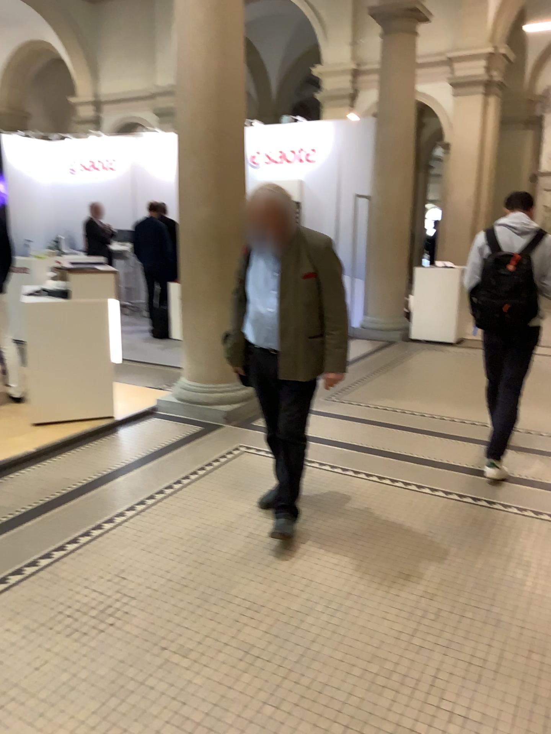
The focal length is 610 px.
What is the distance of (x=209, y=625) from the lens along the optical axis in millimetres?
2340

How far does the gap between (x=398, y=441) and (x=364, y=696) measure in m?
2.51

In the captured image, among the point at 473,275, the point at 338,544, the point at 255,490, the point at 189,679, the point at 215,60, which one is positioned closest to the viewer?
the point at 189,679

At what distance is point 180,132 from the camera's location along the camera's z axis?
14.8 feet

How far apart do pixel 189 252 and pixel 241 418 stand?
1.35m

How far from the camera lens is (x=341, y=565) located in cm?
277

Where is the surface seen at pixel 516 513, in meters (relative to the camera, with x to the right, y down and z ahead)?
(1.30, 0.80, 3.30)

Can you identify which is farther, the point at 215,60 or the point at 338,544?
the point at 215,60

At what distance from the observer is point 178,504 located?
3346 mm

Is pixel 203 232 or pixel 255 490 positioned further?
pixel 203 232

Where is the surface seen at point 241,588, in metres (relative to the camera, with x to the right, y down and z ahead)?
(-0.15, 0.94, 2.58)

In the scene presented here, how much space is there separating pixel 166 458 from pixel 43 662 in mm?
1921

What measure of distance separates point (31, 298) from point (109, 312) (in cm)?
55

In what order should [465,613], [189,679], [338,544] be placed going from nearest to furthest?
[189,679], [465,613], [338,544]

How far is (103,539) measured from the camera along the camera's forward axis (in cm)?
296

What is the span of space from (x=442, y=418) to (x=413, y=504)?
1.54 meters

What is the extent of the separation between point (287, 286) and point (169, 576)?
140 cm

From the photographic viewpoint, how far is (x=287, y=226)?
9.29 ft

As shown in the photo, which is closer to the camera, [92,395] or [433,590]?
[433,590]

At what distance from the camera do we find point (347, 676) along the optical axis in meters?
2.08

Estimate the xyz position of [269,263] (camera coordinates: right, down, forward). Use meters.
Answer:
(-0.03, -0.48, 2.90)

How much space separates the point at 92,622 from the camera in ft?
7.70

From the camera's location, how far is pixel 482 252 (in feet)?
12.4
